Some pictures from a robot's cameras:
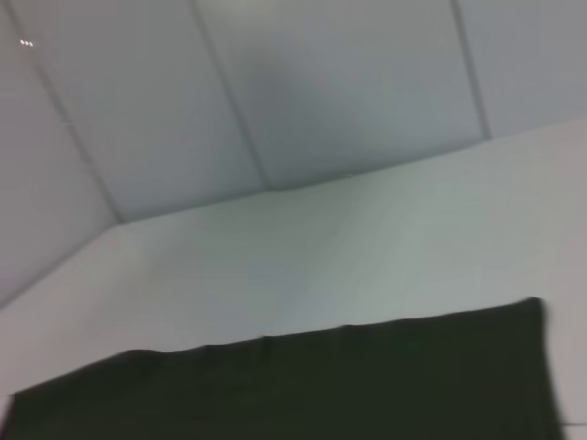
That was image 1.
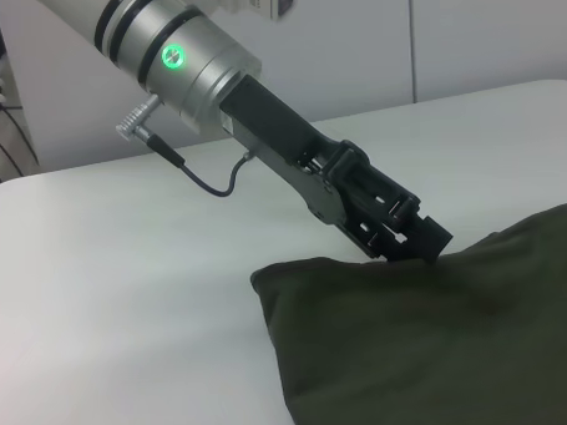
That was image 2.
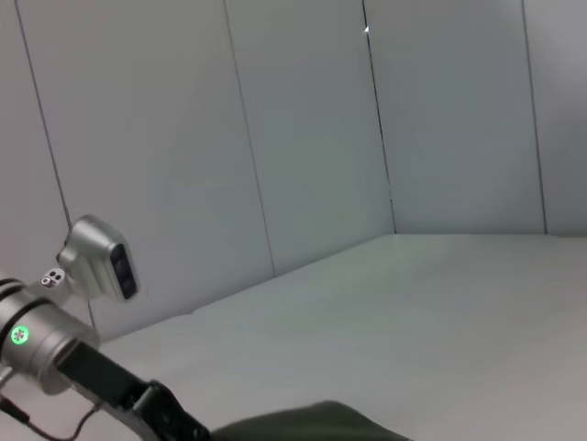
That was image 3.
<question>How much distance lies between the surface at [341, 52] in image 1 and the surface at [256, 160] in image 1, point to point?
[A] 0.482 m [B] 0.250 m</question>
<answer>[B]</answer>
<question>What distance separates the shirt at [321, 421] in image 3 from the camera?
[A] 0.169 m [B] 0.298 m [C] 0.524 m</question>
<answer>[C]</answer>
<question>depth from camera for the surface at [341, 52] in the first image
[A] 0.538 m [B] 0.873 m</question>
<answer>[B]</answer>
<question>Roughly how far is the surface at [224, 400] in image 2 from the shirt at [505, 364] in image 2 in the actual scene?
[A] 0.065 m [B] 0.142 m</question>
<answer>[B]</answer>
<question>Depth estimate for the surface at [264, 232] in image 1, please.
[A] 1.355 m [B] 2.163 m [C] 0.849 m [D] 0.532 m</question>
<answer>[C]</answer>
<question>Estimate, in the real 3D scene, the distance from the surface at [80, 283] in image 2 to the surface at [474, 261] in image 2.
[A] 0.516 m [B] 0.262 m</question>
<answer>[B]</answer>
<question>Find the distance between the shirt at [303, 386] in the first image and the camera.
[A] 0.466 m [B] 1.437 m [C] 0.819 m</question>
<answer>[A]</answer>
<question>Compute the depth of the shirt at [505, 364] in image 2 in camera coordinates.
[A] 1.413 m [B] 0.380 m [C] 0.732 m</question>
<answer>[B]</answer>
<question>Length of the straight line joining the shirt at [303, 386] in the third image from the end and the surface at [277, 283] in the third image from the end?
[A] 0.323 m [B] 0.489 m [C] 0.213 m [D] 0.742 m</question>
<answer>[C]</answer>
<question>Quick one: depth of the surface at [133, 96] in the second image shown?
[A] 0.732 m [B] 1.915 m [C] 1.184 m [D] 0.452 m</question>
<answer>[A]</answer>
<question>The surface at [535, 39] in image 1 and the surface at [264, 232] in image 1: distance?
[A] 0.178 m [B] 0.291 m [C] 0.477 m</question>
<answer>[C]</answer>
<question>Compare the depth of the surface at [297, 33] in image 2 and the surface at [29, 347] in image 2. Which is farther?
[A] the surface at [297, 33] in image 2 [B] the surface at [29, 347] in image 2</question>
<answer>[A]</answer>
